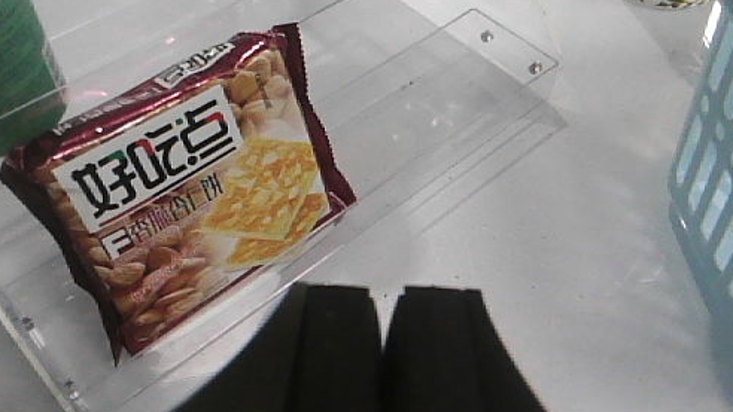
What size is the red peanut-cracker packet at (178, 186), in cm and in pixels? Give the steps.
Actual size ≈ 13.4 cm
Endpoints: (65, 256), (311, 106)
Size in pixels = sqrt((311 - 65)^2 + (256 - 106)^2) = 288 px
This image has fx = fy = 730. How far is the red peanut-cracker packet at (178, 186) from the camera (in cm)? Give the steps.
Distance = focal length * actual size / size in pixels = 730 * 13.4 / 288 = 34.0 cm
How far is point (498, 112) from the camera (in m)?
0.492
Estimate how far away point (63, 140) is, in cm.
30.3
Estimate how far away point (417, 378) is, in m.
0.090
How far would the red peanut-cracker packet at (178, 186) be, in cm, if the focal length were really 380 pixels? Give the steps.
Distance = focal length * actual size / size in pixels = 380 * 13.4 / 288 = 17.7 cm
